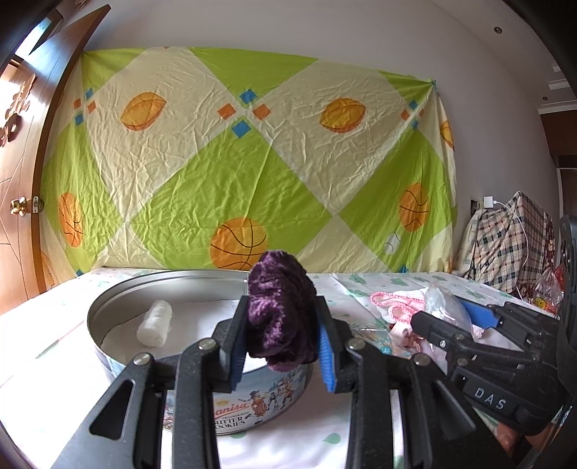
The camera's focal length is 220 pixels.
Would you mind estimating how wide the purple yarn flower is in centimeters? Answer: I'd say 3.1 cm.
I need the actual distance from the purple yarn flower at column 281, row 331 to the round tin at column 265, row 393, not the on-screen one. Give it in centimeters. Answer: It comes to 8.6 cm.
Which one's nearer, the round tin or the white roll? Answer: Going with the round tin.
